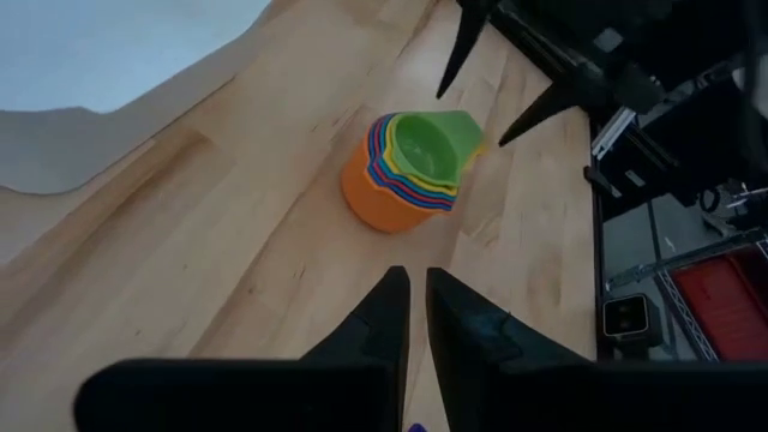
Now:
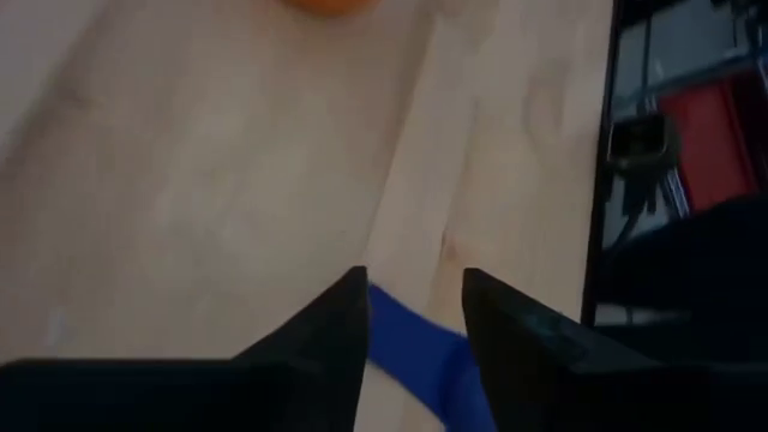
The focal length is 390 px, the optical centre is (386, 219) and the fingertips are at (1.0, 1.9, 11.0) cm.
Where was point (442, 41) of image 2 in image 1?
[463, 248]
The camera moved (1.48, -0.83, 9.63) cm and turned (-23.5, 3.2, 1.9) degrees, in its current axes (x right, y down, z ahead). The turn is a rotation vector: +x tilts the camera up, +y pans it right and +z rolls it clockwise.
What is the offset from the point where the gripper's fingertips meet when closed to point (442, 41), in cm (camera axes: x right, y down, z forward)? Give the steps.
In image 1: (463, 248)
Lens distortion: small
Without the rotation = (463, 248) rotated by (23.5, -3.2, -1.9) degrees = (442, 81)
Parallax in y = 81 − 41 = 40 px
Pixels from centre = 81 − 219 = -138 px
Depth = (focal length × move down − pixels from centre × move ahead) ÷ parallax = (390 × (-0.83) − (-138) × 9.63) ÷ 40 = (-323.7 − (-1328.94)) ÷ 40 = 1005.24 ÷ 40 = 25.1 cm
Right of the camera = (x − centre x) × depth ÷ focal length = (442 − 386) × 25.1 ÷ 390 = 3.6 cm
Down from the camera = (y − centre y) × depth ÷ focal length = (41 − 219) × 25.1 ÷ 390 = -11.5 cm
Offset = (right, down, depth) − fingertips = (3.6, -11.5, 25.1) − (1.0, 1.9, 11.0) = (2.6, -13.4, 14.1) cm
Is that point where the fingertips would close? no
